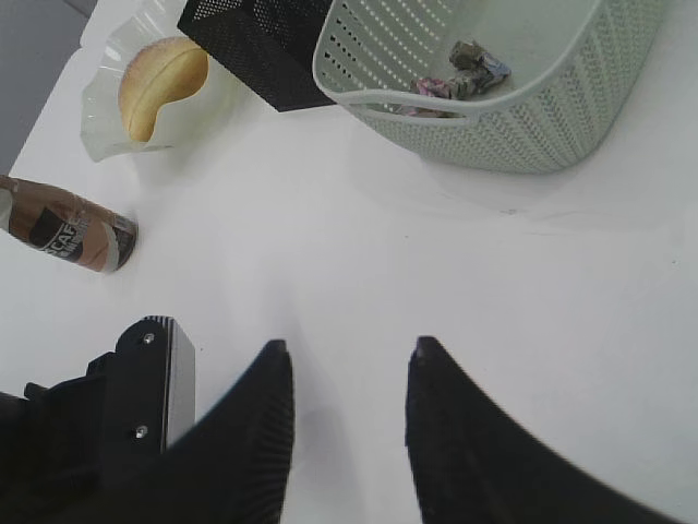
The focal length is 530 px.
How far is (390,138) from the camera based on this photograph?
1.016 ft

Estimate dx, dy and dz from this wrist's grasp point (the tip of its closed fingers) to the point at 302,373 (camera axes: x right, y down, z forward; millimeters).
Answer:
(-29, 58, 217)

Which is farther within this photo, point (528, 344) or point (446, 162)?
point (446, 162)

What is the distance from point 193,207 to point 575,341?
13.43 inches

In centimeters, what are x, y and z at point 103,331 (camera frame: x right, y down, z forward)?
(-22.2, 8.1, 48.3)

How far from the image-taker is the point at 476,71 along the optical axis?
32.3 cm

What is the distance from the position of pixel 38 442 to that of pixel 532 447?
223 millimetres

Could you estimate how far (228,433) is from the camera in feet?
0.262

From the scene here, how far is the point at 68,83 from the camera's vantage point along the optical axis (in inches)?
30.69

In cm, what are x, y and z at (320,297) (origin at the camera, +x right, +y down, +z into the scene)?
(-2.0, 3.7, 35.3)

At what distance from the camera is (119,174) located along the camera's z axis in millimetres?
582

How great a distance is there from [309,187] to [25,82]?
1060 millimetres

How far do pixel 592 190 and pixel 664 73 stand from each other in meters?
0.071

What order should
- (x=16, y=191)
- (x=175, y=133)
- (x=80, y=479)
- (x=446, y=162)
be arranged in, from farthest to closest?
(x=175, y=133), (x=16, y=191), (x=446, y=162), (x=80, y=479)

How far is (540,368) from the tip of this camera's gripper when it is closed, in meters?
0.168

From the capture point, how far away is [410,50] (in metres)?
0.352

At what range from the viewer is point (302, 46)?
0.381m

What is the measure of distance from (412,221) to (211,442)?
0.874 feet

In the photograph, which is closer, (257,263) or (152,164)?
(257,263)

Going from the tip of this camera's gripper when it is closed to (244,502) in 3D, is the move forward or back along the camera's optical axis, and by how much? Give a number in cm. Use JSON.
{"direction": "back", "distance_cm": 5.2}

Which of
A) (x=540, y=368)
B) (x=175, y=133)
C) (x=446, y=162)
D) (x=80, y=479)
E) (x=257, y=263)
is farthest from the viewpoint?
(x=175, y=133)

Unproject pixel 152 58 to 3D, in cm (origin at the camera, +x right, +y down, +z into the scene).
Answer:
(-18.2, -16.7, 49.4)

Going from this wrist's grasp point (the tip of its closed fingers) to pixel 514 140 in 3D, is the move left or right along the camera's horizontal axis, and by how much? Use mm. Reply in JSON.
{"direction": "right", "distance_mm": 76}

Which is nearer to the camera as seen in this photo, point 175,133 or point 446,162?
point 446,162

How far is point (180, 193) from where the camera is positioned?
497 millimetres

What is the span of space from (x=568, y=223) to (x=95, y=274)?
1.460 ft

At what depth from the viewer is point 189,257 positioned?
1.486ft
